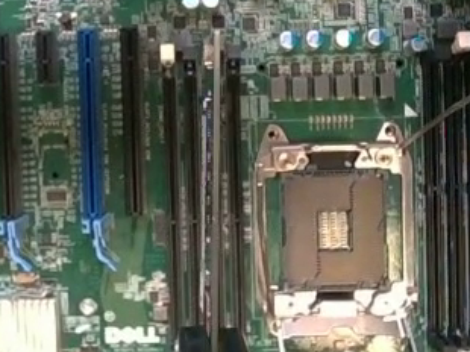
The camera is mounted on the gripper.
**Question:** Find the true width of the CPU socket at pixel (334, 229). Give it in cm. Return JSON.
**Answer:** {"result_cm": 7.7}

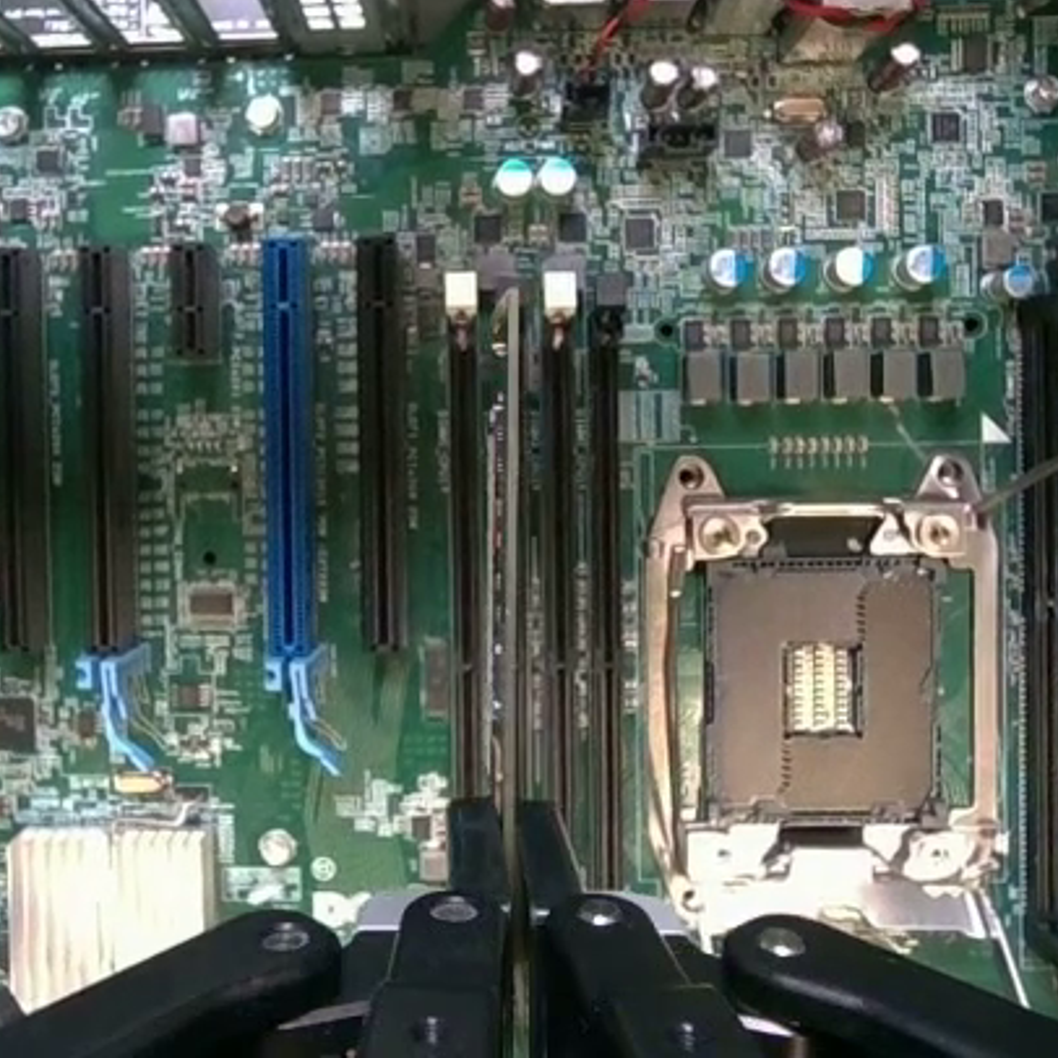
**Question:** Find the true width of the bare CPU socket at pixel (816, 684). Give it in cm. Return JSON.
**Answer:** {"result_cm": 4.9}

